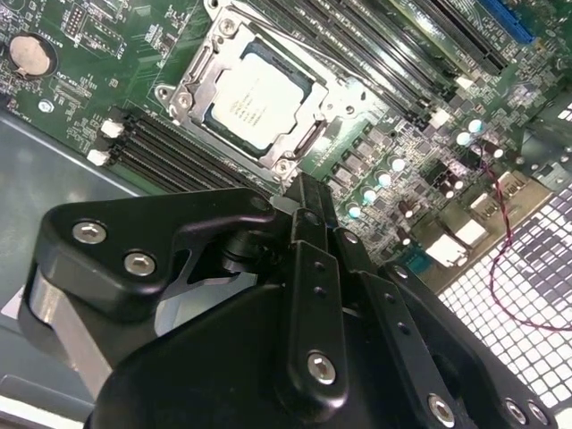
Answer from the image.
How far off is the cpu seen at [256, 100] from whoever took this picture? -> Roughly 20.3 cm
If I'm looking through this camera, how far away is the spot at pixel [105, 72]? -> Roughly 20.2 cm
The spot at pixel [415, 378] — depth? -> Roughly 6.9 cm
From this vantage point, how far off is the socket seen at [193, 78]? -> Roughly 19.9 cm
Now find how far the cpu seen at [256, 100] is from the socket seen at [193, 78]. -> Roughly 3.7 cm
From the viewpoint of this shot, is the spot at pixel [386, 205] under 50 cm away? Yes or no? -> Yes
